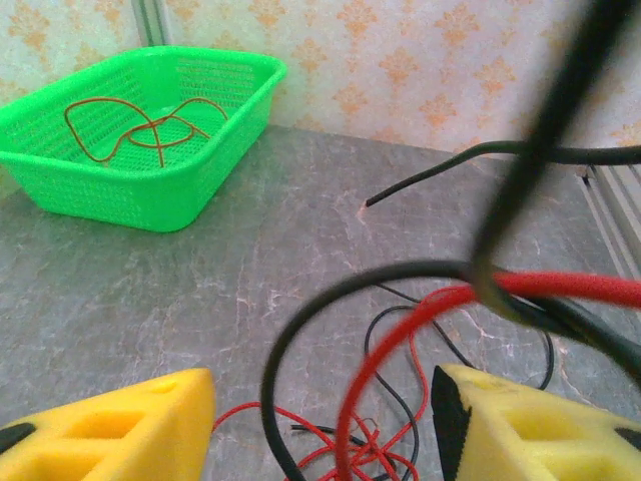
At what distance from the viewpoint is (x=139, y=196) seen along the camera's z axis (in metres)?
0.373

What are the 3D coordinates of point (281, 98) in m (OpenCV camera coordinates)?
(-0.059, -0.249, 0.685)

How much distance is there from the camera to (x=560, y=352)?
0.332 metres

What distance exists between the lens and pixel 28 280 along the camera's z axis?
0.377m

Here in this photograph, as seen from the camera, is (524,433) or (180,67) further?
(180,67)

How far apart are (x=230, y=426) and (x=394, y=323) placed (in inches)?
6.29

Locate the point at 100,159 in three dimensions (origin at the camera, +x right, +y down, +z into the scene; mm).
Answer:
(-296, -112, 538)

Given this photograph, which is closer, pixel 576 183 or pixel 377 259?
pixel 377 259

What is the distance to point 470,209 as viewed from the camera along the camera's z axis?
48.4cm

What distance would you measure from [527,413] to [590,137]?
66.0 centimetres

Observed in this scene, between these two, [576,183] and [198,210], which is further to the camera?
[576,183]

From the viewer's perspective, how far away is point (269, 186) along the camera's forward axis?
510 mm

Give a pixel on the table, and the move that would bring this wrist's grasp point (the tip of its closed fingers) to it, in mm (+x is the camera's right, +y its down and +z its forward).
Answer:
(200, 281), offset (-113, 4, 289)

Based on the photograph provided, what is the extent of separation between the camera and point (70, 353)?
1.044 ft

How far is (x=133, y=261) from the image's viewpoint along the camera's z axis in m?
0.401

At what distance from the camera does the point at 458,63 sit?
57.3cm

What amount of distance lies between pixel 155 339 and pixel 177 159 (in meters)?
0.295

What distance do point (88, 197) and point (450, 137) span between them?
1.738ft
